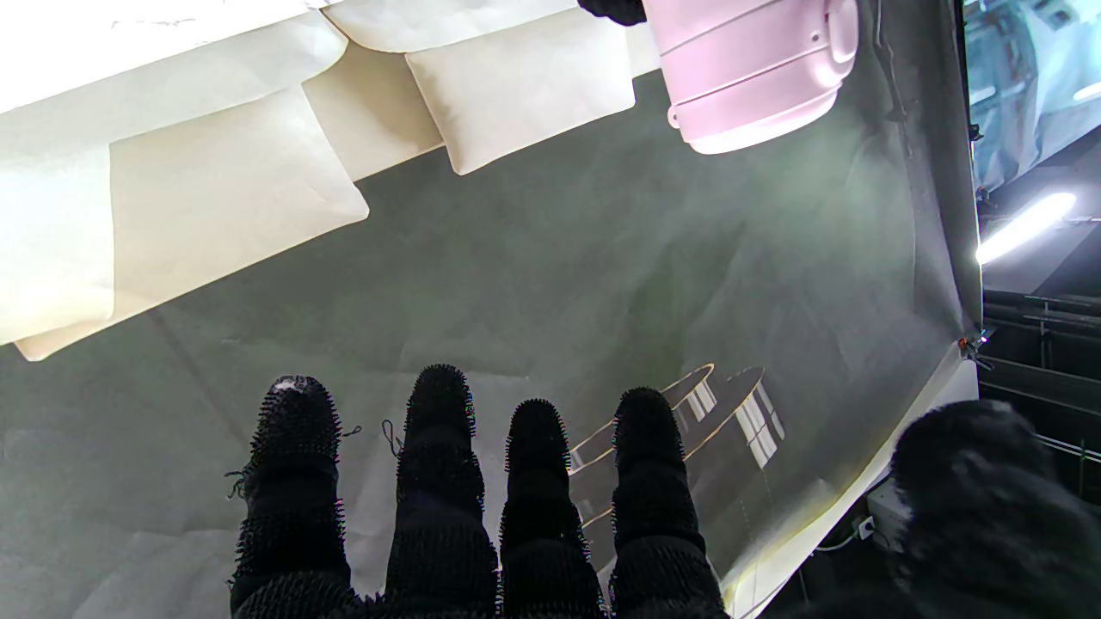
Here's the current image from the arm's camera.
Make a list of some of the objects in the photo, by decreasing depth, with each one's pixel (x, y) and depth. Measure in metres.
1. tube light: [1051, 209]; 2.996 m
2. white cushion: [642, 45]; 0.685 m
3. white cushion: [490, 97]; 0.602 m
4. white cushion: [370, 107]; 0.537 m
5. white cushion: [249, 66]; 0.462 m
6. white cushion: [196, 203]; 0.459 m
7. white cushion: [57, 266]; 0.404 m

